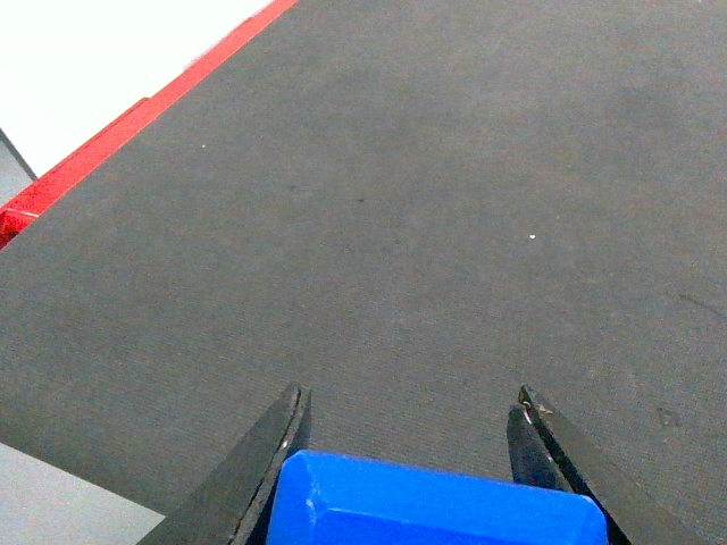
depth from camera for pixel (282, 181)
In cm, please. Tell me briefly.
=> The distance from the camera to pixel (282, 181) is 44 centimeters.
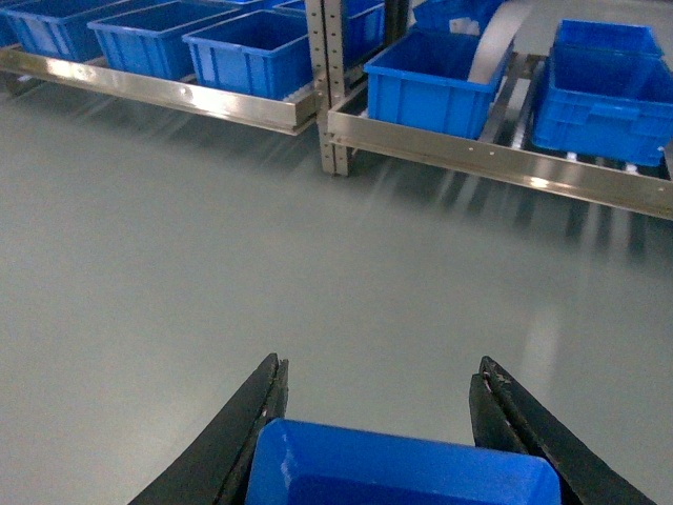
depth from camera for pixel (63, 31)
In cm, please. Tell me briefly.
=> The distance from the camera to pixel (63, 31) is 157 centimeters.
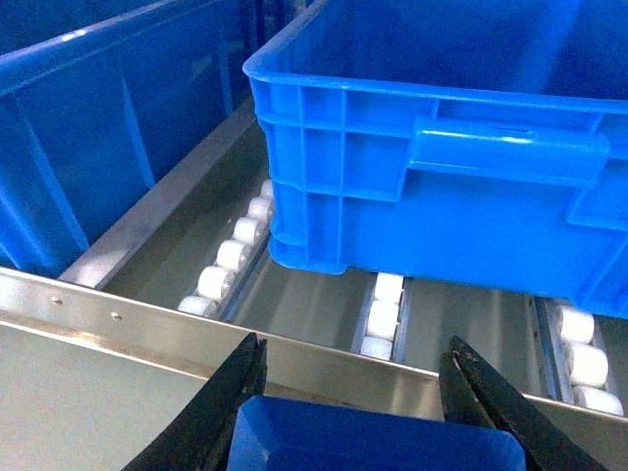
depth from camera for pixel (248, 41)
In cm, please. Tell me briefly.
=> The distance from the camera to pixel (248, 41) is 59 centimeters.
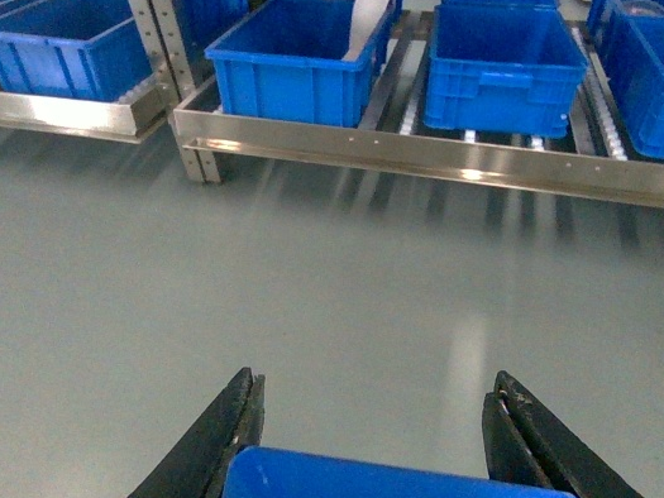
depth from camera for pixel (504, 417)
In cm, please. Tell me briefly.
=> The distance from the camera to pixel (504, 417) is 8 centimeters.
